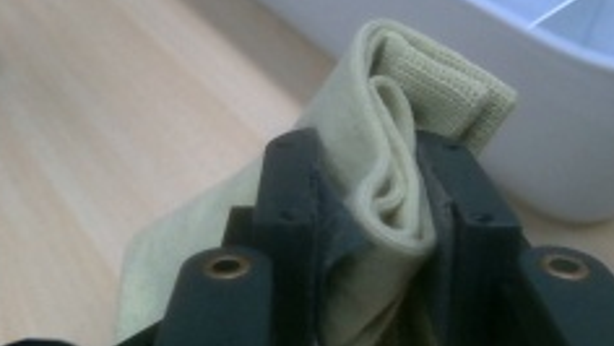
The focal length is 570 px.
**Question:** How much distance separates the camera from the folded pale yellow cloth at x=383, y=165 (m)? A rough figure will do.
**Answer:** roughly 0.08 m

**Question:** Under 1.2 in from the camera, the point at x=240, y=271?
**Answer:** no

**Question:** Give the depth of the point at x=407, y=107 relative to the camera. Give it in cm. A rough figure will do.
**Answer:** roughly 10 cm

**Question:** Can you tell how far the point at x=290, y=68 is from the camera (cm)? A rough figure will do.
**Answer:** roughly 27 cm

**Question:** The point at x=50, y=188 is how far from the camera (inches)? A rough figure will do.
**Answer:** roughly 9 in

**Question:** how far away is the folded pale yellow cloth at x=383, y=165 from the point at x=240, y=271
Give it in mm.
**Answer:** roughly 29 mm

